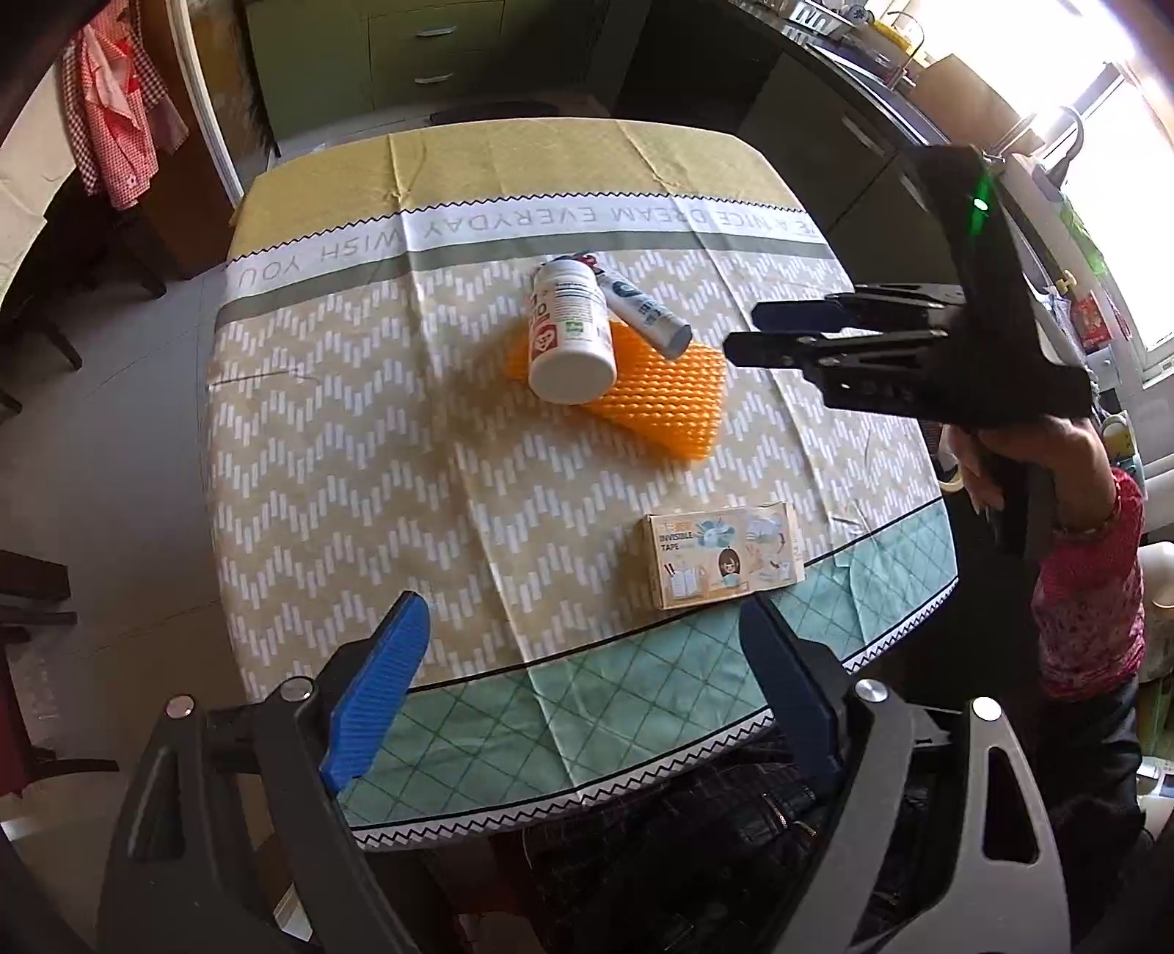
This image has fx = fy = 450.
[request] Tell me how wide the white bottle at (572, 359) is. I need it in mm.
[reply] 43 mm.
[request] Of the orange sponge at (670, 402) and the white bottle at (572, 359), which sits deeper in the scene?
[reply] The orange sponge.
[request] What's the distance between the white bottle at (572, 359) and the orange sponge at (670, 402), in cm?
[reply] 8.2 cm.
